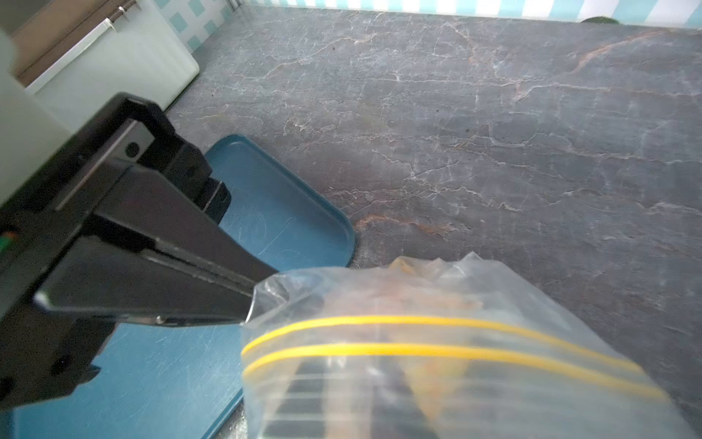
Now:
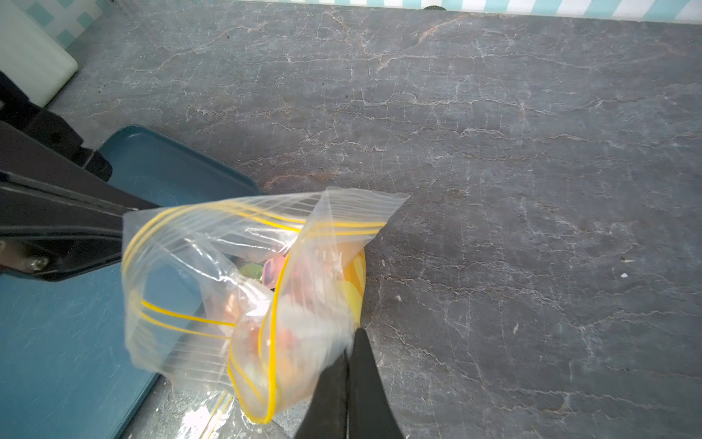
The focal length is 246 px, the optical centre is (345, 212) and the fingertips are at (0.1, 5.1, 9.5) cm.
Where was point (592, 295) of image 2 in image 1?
out of view
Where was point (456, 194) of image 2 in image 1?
[640, 303]
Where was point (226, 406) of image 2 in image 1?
out of view
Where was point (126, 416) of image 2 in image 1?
out of view
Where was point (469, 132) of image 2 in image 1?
[665, 208]
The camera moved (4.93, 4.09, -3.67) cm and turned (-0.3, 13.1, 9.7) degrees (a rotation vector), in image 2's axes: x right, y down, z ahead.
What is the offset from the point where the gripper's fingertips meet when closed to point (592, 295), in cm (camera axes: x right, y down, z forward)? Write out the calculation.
Match in image 1: out of view, so can't triangulate
Estimated depth ≈ 18.4 cm
Right of the camera ≈ 18.6 cm
Down from the camera ≈ 5.8 cm
Offset = (right, down, depth) − fingertips = (18.6, 5.8, 18.4) − (0.1, 5.1, 9.5) = (18.5, 0.7, 8.9) cm
Is that point where the fingertips would close? no
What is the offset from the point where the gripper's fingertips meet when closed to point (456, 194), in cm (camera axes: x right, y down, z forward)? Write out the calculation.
Match in image 1: (640, 303)
Lens distortion: small
With the camera's turn undone = (640, 303) rotated by (0.3, -13.1, -9.7) degrees = (539, 247)
Disparity in x = 539 − 456 = 83 px
Pixels from centre = 539 − 345 = 194 px
Depth = (focal length × move right − pixels from centre × move ahead) ÷ disparity = (246 × 4.93 − 194 × (-3.67)) ÷ 83 = (1212.78 − (-711.98)) ÷ 83 = 1924.76 ÷ 83 = 23.2 cm
Right of the camera = (x − centre x) × depth ÷ focal length = (456 − 345) × 23.2 ÷ 246 = 10.5 cm
Down from the camera = (y − centre y) × depth ÷ focal length = (194 − 212) × 23.2 ÷ 246 = -1.7 cm
Offset = (right, down, depth) − fingertips = (10.5, -1.7, 23.2) − (0.1, 5.1, 9.5) = (10.4, -6.8, 13.7) cm
Is that point where the fingertips would close? no
